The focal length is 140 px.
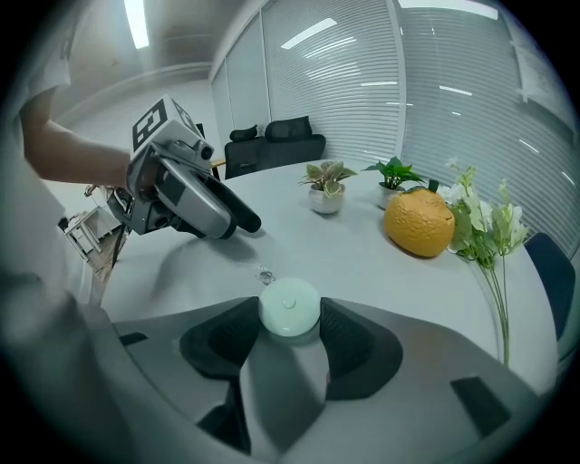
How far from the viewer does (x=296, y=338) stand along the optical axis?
0.282 feet

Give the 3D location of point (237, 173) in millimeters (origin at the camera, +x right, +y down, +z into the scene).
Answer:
(-518, -590, 1299)

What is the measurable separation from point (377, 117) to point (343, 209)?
26.09 inches

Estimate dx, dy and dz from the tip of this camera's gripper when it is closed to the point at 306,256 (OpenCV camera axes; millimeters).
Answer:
(29, -22, 52)

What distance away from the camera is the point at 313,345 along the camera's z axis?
83 mm

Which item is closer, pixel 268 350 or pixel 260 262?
pixel 268 350

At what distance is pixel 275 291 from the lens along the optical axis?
106 mm

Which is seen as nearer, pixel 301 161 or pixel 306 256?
pixel 306 256

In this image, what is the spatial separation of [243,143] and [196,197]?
1485 millimetres

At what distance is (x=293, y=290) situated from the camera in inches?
4.15

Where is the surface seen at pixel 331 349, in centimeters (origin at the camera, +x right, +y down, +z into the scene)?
(2.9, 7.9, 7.2)

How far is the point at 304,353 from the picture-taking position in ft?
0.26

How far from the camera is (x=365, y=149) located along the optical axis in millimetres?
616

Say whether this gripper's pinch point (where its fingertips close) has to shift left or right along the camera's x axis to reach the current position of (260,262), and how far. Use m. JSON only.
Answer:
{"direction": "left", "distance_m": 0.026}

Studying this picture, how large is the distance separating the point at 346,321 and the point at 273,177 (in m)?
0.49

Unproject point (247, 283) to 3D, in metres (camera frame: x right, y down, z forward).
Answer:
(-0.042, 0.054, 0.134)

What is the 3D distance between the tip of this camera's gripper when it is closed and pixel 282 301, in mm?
7

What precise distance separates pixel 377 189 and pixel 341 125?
697mm

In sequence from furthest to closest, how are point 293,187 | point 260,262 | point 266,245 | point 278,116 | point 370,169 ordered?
point 278,116 → point 293,187 → point 370,169 → point 266,245 → point 260,262

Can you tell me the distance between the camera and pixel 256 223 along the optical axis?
17.9 cm

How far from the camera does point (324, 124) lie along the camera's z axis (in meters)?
0.73

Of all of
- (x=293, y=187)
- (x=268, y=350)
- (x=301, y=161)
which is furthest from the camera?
(x=301, y=161)

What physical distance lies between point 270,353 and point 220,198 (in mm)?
181

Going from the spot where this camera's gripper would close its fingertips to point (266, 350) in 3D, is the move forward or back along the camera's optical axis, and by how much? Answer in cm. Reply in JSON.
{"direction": "back", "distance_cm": 2.4}

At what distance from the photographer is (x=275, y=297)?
0.10 metres

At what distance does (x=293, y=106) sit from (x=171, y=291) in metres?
1.25

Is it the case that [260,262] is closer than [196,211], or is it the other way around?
[196,211]
